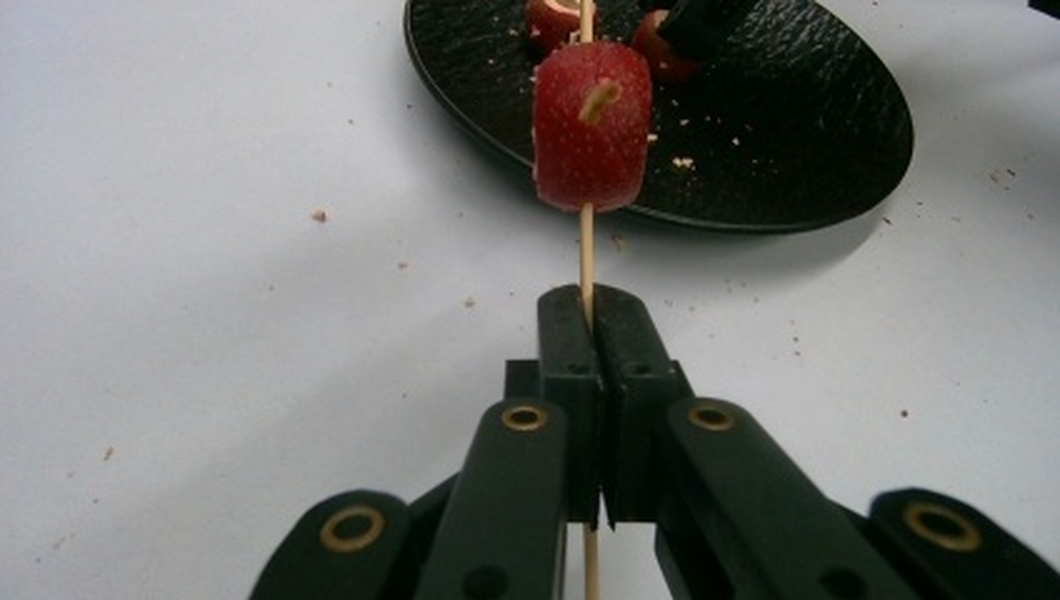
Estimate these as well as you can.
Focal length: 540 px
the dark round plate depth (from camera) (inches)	8
